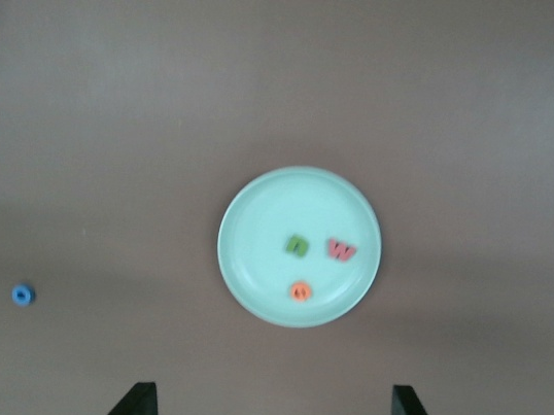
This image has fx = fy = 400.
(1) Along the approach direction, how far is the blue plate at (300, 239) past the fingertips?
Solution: 34.4 cm
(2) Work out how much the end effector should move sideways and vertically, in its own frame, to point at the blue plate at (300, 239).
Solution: right by 0.9 cm, then up by 3.2 cm
